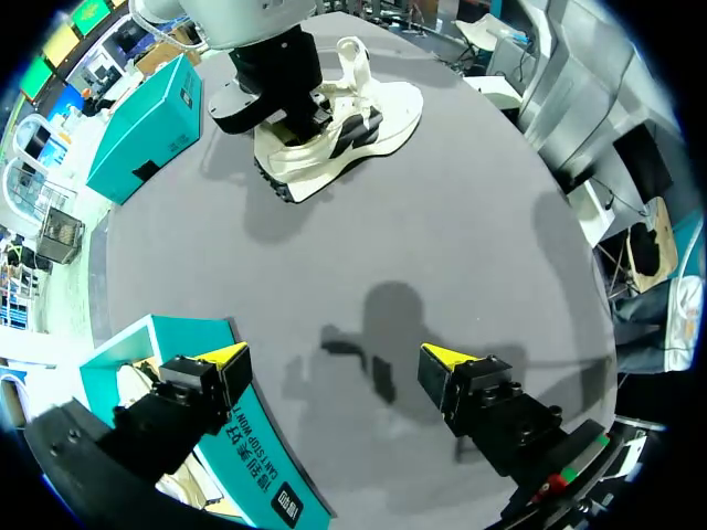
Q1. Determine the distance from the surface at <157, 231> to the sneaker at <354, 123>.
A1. The estimated distance from the sneaker at <354, 123> to the surface at <157, 231> is 0.403 meters.

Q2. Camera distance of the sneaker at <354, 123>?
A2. The distance between the lens and the sneaker at <354, 123> is 0.257 meters.

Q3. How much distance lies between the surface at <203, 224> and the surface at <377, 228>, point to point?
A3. The surface at <203, 224> and the surface at <377, 228> sit about 0.277 meters from each other.

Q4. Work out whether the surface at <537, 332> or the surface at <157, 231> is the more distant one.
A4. Of the two, the surface at <537, 332> and the surface at <157, 231>, the farther is the surface at <157, 231>.

